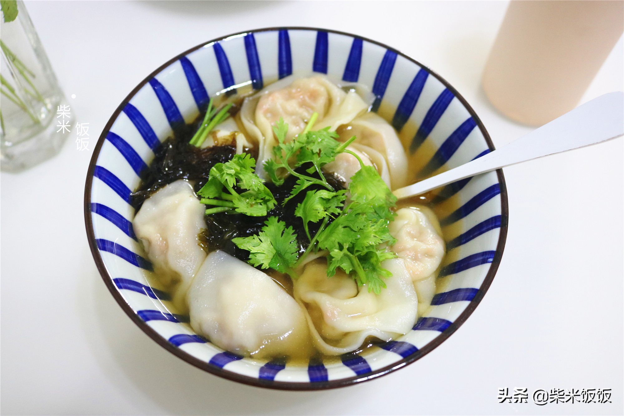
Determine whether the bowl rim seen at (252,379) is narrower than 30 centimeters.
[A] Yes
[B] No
[A] Yes
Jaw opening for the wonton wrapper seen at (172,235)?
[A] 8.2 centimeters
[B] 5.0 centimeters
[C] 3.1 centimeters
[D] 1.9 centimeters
[C] 3.1 centimeters
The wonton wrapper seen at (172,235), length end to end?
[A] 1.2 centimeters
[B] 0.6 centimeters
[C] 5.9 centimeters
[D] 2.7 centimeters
[C] 5.9 centimeters
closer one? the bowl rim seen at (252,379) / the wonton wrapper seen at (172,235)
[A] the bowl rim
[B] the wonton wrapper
[A] the bowl rim
